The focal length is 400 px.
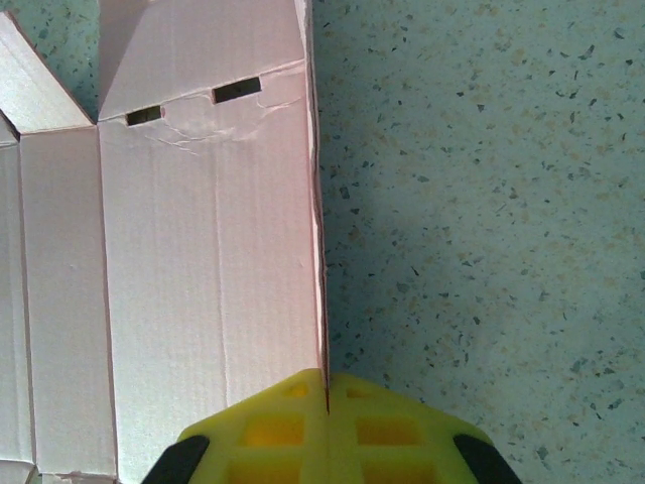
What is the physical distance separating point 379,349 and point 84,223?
0.418 feet

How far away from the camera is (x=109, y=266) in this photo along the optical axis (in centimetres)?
15.5

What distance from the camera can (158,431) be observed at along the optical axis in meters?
0.15

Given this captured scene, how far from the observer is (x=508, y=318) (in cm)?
13.5

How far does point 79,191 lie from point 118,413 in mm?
91

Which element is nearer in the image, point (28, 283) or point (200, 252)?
point (200, 252)

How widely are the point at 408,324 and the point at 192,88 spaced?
117mm

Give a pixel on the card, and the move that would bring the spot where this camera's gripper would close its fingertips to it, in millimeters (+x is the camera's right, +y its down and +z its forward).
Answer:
(202, 262), offset (-46, -29, 50)

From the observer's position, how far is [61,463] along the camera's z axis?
0.17m

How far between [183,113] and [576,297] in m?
0.15

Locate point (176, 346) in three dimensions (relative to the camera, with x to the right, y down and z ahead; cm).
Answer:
(-5.5, 3.8, 14.7)

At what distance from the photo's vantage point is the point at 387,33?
0.14 metres

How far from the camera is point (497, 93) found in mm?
136

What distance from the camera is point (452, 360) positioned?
13.8 cm

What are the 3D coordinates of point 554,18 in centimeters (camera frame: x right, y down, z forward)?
(7.8, -7.7, 13.2)

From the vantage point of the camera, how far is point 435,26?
0.14m

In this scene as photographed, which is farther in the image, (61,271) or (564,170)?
(61,271)
